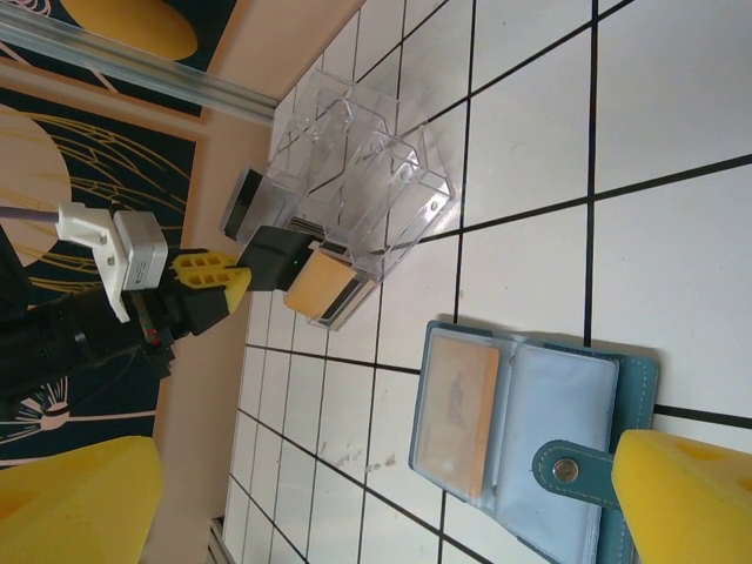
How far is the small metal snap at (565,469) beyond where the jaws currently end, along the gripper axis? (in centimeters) 6.7 cm ahead.
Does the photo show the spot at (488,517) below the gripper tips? Yes.
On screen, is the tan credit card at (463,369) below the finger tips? No.
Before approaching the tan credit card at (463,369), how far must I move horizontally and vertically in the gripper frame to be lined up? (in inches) It's 2.0 in to the right and 3.9 in down in the gripper's frame.
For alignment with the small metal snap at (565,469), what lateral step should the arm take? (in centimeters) Best guess: 7.5 cm to the right.
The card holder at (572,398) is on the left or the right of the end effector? Hmm, right.
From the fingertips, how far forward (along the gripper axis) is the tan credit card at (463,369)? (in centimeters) Around 16.2 cm forward.
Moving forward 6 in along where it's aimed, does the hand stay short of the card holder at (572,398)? No
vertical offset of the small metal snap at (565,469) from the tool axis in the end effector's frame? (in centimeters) Shift 7.8 cm down.
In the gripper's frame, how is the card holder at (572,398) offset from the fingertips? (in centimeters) The hand-frame displacement from the fingertips to the card holder at (572,398) is 9.0 cm to the right, 7.1 cm down and 10.3 cm forward.
